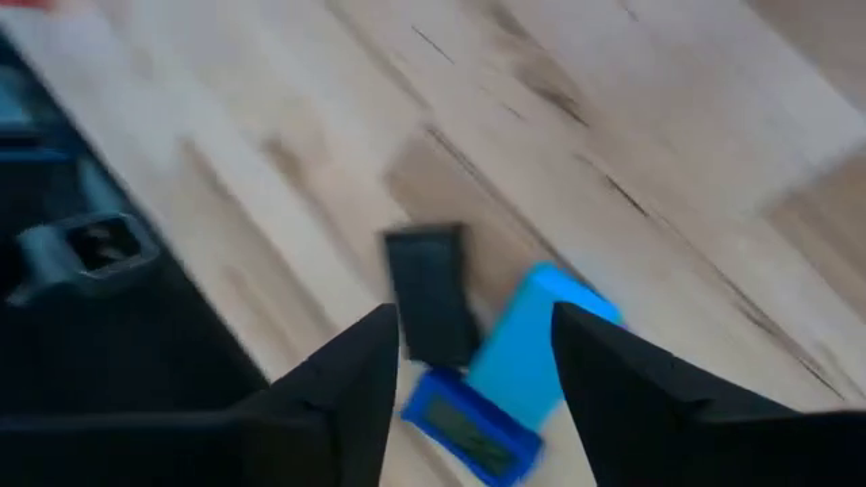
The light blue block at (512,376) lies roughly 75 mm from the fingertips.
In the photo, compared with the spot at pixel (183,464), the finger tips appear higher.
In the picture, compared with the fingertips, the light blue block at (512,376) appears lower.
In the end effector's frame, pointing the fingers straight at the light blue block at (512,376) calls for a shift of 17 mm right and 55 mm down.
